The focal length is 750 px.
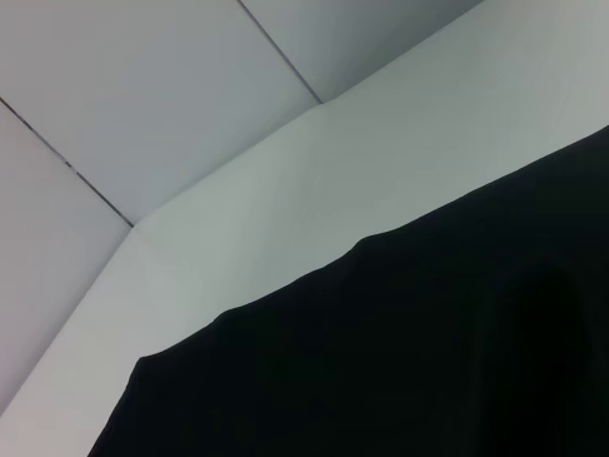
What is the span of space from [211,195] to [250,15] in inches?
9.77

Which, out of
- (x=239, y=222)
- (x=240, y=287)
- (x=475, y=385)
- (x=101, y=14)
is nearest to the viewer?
(x=475, y=385)

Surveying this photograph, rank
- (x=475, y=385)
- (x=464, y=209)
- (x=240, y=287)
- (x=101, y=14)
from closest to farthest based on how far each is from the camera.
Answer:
(x=475, y=385)
(x=464, y=209)
(x=240, y=287)
(x=101, y=14)

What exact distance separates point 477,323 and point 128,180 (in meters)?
0.857

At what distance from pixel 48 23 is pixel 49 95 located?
0.118 meters

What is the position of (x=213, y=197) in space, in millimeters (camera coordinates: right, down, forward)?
(-125, -43, 1044)

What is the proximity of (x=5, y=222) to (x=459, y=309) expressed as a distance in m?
0.808

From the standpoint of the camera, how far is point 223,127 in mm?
1086

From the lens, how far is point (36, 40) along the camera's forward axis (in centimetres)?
105.3

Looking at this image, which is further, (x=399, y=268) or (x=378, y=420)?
(x=399, y=268)

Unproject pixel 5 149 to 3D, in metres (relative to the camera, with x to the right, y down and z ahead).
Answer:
(-0.425, -0.112, 1.115)

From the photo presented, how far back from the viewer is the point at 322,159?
848 mm

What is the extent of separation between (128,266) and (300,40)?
398 mm

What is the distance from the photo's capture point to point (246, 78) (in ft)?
3.362

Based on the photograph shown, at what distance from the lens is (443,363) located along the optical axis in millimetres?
427

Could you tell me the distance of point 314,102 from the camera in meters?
1.027

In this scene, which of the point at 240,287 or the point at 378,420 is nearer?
the point at 378,420

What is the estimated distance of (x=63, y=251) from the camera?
44.75 inches

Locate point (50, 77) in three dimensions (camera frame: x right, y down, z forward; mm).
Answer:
(-354, -212, 1089)

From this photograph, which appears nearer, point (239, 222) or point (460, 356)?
point (460, 356)

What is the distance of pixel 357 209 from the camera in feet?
2.232

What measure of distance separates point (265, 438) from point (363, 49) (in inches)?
23.47

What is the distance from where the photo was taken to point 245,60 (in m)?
1.008
